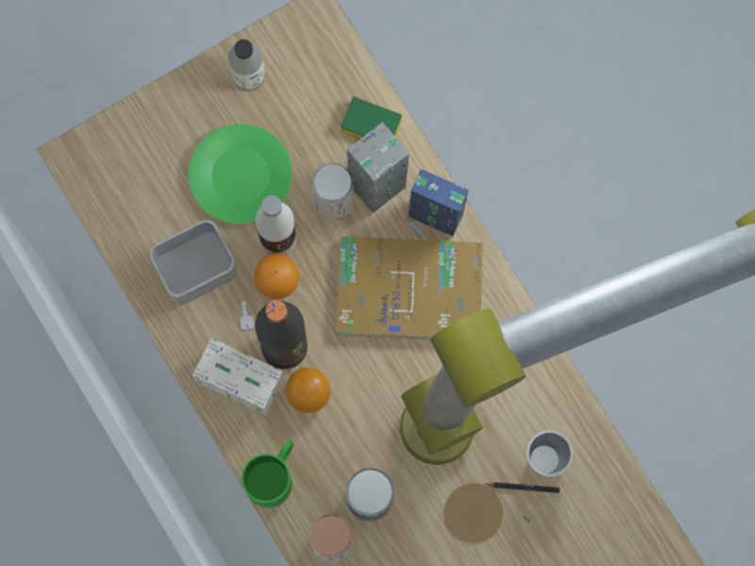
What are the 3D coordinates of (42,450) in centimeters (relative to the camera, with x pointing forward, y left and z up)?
(363.0, 66.6, -33.4)

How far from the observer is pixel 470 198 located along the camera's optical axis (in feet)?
12.296

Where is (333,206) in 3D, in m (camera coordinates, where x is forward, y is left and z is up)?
(2.914, 0.070, 0.123)

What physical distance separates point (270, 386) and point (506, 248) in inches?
38.59

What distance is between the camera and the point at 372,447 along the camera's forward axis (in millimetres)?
2931

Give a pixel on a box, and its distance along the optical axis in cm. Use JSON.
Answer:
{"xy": [238, 376], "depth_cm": 288.1}

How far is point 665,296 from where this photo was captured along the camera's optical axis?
2.458 meters

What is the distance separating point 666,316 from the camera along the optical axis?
3.700 metres

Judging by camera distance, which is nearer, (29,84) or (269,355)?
(269,355)

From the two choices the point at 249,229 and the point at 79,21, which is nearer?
the point at 249,229

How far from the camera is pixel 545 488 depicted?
9.552 feet

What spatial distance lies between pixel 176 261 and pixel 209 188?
0.439 feet

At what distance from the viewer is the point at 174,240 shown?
2.947 metres

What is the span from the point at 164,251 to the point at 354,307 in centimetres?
32.5

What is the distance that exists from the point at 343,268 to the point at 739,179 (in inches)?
45.17

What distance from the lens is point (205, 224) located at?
295.4cm

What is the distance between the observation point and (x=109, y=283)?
3703 millimetres

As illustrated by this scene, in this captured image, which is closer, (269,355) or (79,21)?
(269,355)
